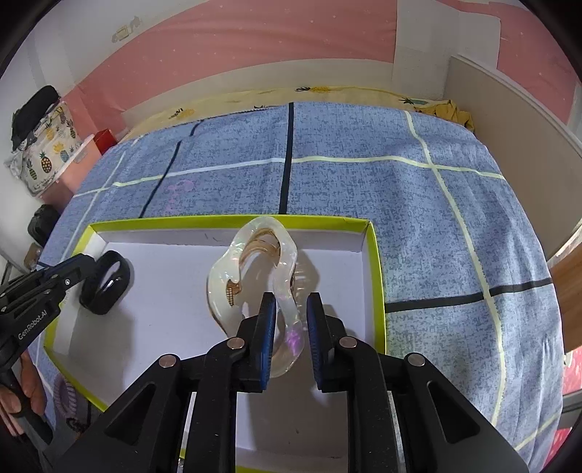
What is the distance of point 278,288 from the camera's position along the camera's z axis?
0.11 metres

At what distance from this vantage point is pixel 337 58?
79.2 centimetres

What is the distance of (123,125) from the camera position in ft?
3.69

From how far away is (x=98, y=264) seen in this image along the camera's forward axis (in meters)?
0.16

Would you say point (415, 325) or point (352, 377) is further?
point (415, 325)

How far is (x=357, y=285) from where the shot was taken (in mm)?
144

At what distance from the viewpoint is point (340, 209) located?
0.18m

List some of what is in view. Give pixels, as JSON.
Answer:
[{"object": "purple coil hair tie", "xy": [66, 397]}, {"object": "black band bracelet", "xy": [106, 287]}, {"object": "pineapple-print bag", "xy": [47, 160]}]

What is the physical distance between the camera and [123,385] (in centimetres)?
11.1

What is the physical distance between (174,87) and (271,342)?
146.1cm

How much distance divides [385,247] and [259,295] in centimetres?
9.8

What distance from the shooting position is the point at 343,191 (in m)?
0.19

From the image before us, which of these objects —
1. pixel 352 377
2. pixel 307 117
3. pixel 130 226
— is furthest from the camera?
pixel 307 117

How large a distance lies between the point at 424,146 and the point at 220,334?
11.51 inches

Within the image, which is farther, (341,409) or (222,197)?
(222,197)

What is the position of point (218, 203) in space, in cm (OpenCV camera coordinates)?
(-6.7, -3.9, 20.3)

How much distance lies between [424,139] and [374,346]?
26.4cm

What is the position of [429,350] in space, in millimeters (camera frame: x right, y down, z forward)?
(91, 69, 112)
